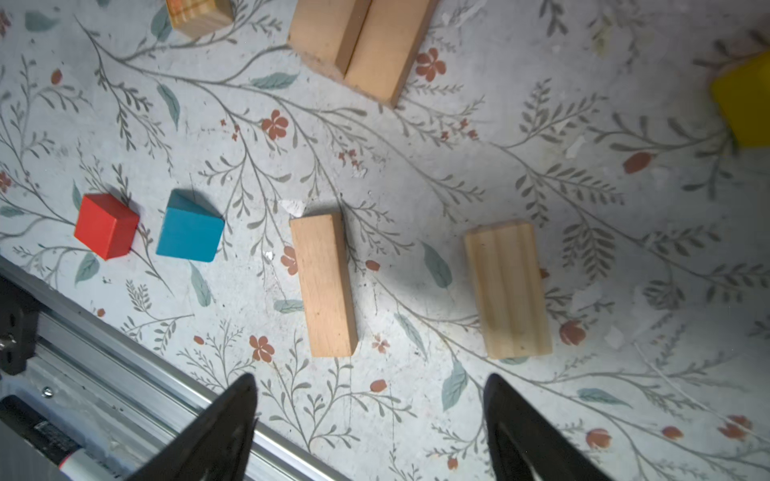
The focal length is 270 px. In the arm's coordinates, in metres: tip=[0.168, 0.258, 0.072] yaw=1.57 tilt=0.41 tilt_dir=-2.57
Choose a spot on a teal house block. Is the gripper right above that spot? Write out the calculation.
Teal house block: at (191, 231)
Spot straight below the gripper: (393, 313)
Gap right in the image ≈ -0.121 m
Gap up in the image ≈ 0.044 m
Image right, in the arm's axes = (cos(yaw), sin(yaw)) = (cos(1.57), sin(1.57)) = (0.001, 1.000)
Image up, in the arm's axes = (-sin(yaw), cos(yaw)) = (-1.000, 0.001)
Move = gap right · image right + gap up · image up = -0.121 · (0.001, 1.000) + 0.044 · (-1.000, 0.001) = (-0.044, -0.121) m
New position = tip + move = (0.168, 0.258) + (-0.044, -0.121) = (0.124, 0.137) m
Length of the move = √((-0.044)² + (-0.121)²) = 0.129 m
Lined up (within 0.02 m)? 0.129 ≥ 0.02, so no
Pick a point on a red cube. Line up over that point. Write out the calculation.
Red cube: at (105, 227)
Spot straight below the gripper: (393, 313)
Gap right in the image ≈ -0.183 m
Gap up in the image ≈ 0.045 m
Image right, in the arm's axes = (cos(yaw), sin(yaw)) = (cos(1.57), sin(1.57)) = (0.001, 1.000)
Image up, in the arm's axes = (-sin(yaw), cos(yaw)) = (-1.000, 0.001)
Move = gap right · image right + gap up · image up = -0.183 · (0.001, 1.000) + 0.045 · (-1.000, 0.001) = (-0.045, -0.183) m
New position = tip + move = (0.168, 0.258) + (-0.045, -0.183) = (0.123, 0.075) m
Length of the move = √((-0.045)² + (-0.183)²) = 0.188 m
Lined up before moving (within 0.02 m)? 0.188 ≥ 0.02, so no
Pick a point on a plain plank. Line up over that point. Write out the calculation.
Plain plank: at (397, 22)
Spot straight below the gripper: (393, 313)
Gap right in the image ≈ 0.003 m
Gap up in the image ≈ 0.134 m
Image right, in the arm's axes = (cos(yaw), sin(yaw)) = (cos(1.57), sin(1.57)) = (0.001, 1.000)
Image up, in the arm's axes = (-sin(yaw), cos(yaw)) = (-1.000, 0.001)
Move = gap right · image right + gap up · image up = 0.003 · (0.001, 1.000) + 0.134 · (-1.000, 0.001) = (-0.134, 0.003) m
New position = tip + move = (0.168, 0.258) + (-0.134, 0.003) = (0.034, 0.261) m
Length of the move = √((-0.134)² + 0.003²) = 0.134 m
Lined up before moving (within 0.02 m)? 0.134 ≥ 0.02, so no
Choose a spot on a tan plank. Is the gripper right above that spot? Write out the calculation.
Tan plank: at (317, 233)
Spot straight below the gripper: (393, 313)
Gap right in the image ≈ -0.039 m
Gap up in the image ≈ 0.045 m
Image right, in the arm's axes = (cos(yaw), sin(yaw)) = (cos(1.57), sin(1.57)) = (0.001, 1.000)
Image up, in the arm's axes = (-sin(yaw), cos(yaw)) = (-1.000, 0.001)
Move = gap right · image right + gap up · image up = -0.039 · (0.001, 1.000) + 0.045 · (-1.000, 0.001) = (-0.045, -0.039) m
New position = tip + move = (0.168, 0.258) + (-0.045, -0.039) = (0.123, 0.219) m
Length of the move = √((-0.045)² + (-0.039)²) = 0.060 m
Lined up (within 0.02 m)? 0.060 ≥ 0.02, so no
